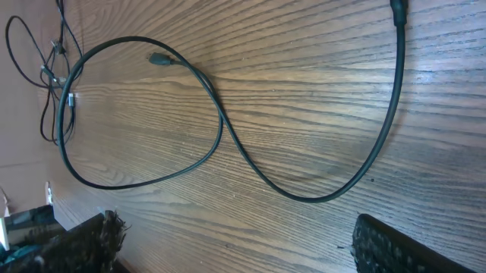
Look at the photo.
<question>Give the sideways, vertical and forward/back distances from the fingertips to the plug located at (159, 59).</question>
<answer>To get to the plug located at (159, 59): 0.106 m left, 0.029 m up and 0.255 m forward.</answer>
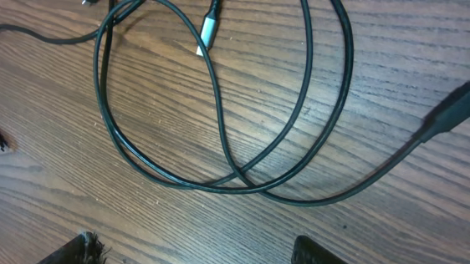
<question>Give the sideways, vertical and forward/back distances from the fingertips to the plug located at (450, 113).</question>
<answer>To get to the plug located at (450, 113): 0.142 m right, 0.026 m up and 0.077 m forward.</answer>
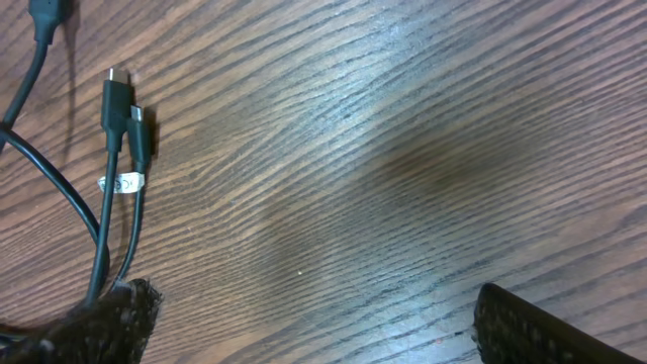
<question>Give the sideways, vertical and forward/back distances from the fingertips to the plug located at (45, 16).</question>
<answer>To get to the plug located at (45, 16): 0.137 m left, 0.078 m up and 0.108 m forward.</answer>
